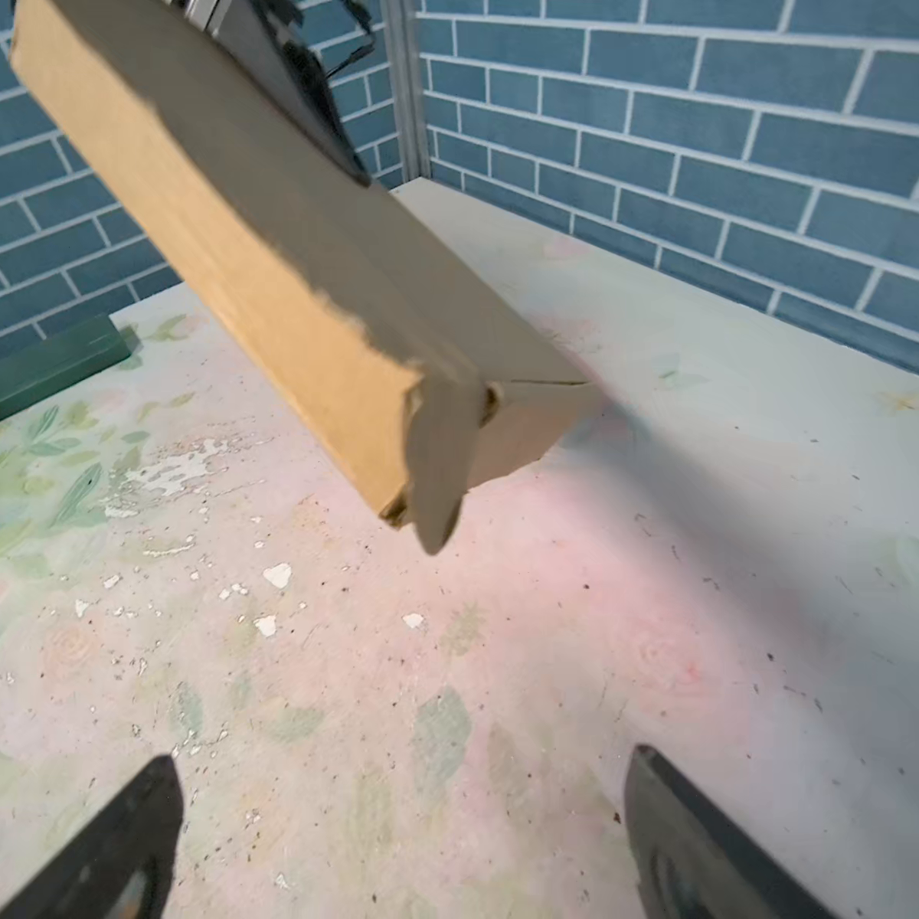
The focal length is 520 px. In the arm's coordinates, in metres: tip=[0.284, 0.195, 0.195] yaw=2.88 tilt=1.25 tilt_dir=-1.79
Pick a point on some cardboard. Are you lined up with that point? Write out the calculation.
Cardboard: pixel (435, 394)
Going straight down, the gripper lands: below the image
Gap right in the image ≈ 0.015 m
Gap up in the image ≈ 0.039 m
Image right, in the arm's axes = (cos(yaw), sin(yaw)) = (cos(2.88), sin(2.88)) = (-0.966, 0.259)
Image up, in the arm's axes = (-sin(yaw), cos(yaw)) = (-0.259, -0.966)
Move = gap right × image right + gap up × image up = 0.015 × (-0.966, 0.259) + 0.039 × (-0.259, -0.966) = (-0.025, -0.034) m
Goal = tip + move = (0.284, 0.195) + (-0.025, -0.034) = (0.259, 0.161) m
Distance to move = √((-0.025)² + (-0.034)²) = 0.042 m
Lined up (within 0.02 m)? 0.042 ≥ 0.02, so no
